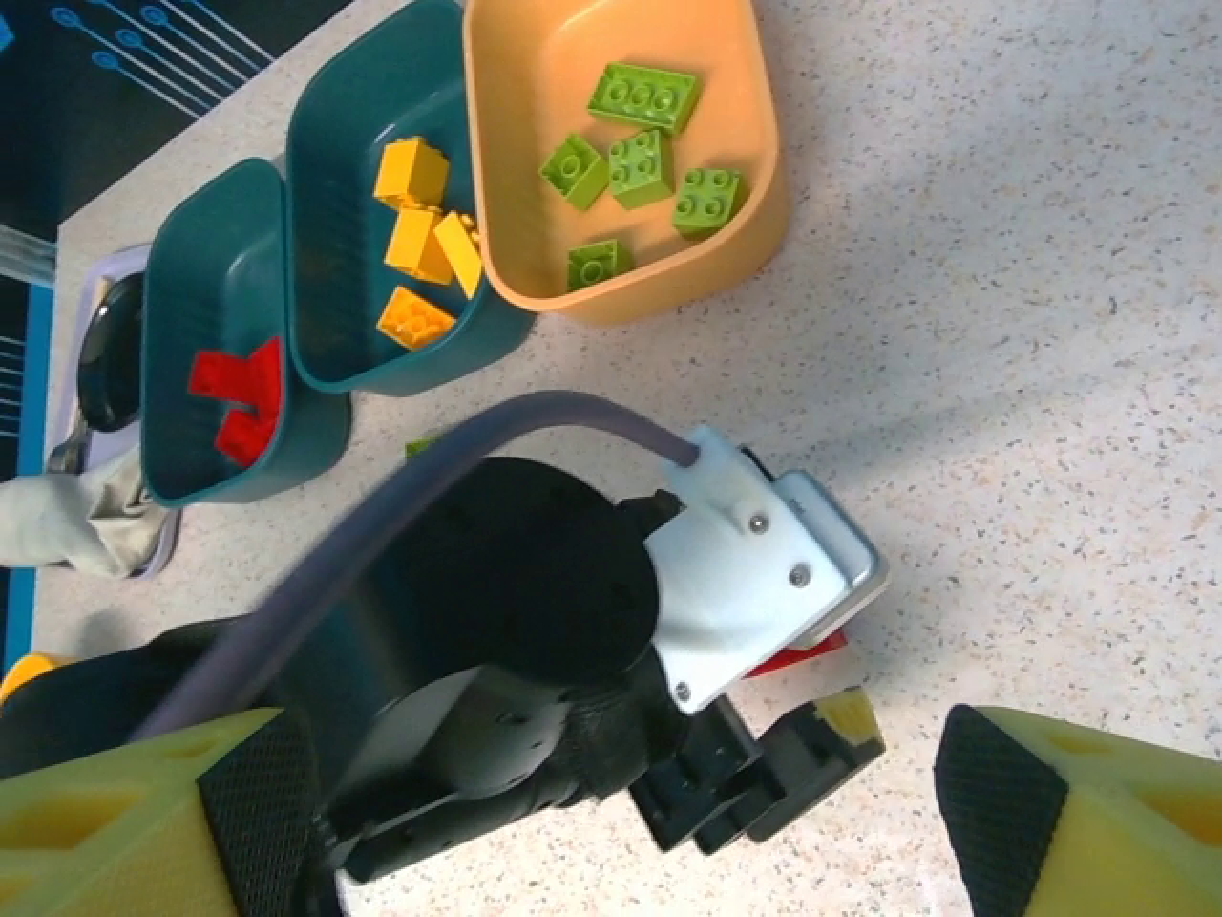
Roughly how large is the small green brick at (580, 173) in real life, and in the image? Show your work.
Actual span ≈ 3.8 cm
Opposite edges: (554, 151), (602, 192)
Span in the image = √((602 − 554)² + (192 − 151)²) = 63 px
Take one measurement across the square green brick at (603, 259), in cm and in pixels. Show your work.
Actual span ≈ 3.7 cm
Opposite edges: (568, 271), (628, 251)
Span in the image = √((628 − 568)² + (271 − 251)²) = 63 px
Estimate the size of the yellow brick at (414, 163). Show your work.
Actual span ≈ 4.5 cm
Opposite edges: (405, 206), (420, 139)
Span in the image = √((420 − 405)² + (206 − 139)²) = 69 px
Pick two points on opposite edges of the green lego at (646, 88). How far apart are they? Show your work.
Actual span ≈ 3.3 cm
Opposite edges: (637, 125), (651, 69)
Span in the image = √((651 − 637)² + (125 − 69)²) = 58 px
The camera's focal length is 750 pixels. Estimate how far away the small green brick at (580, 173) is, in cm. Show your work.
Distance from the camera = focal length × actual span / span in the image = 750 × 3.8 / 63 = 45.2 cm
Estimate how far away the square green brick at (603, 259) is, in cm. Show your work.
Distance from the camera = focal length × actual span / span in the image = 750 × 3.7 / 63 = 44.0 cm
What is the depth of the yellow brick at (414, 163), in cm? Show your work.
Distance from the camera = focal length × actual span / span in the image = 750 × 4.5 / 69 = 48.9 cm
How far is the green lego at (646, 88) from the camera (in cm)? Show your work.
Distance from the camera = focal length × actual span / span in the image = 750 × 3.3 / 58 = 42.7 cm
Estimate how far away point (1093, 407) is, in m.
0.307
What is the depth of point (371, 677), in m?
0.127
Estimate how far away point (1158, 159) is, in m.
0.310
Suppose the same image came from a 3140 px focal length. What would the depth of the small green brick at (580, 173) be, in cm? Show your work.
Distance from the camera = focal length × actual span / span in the image = 3140 × 3.8 / 63 = 189.4 cm
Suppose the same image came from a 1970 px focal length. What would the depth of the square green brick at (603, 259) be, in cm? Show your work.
Distance from the camera = focal length × actual span / span in the image = 1970 × 3.7 / 63 = 115.7 cm
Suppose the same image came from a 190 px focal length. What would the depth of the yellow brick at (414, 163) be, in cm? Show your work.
Distance from the camera = focal length × actual span / span in the image = 190 × 4.5 / 69 = 12.4 cm
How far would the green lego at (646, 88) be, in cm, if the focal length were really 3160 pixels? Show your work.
Distance from the camera = focal length × actual span / span in the image = 3160 × 3.3 / 58 = 179.8 cm
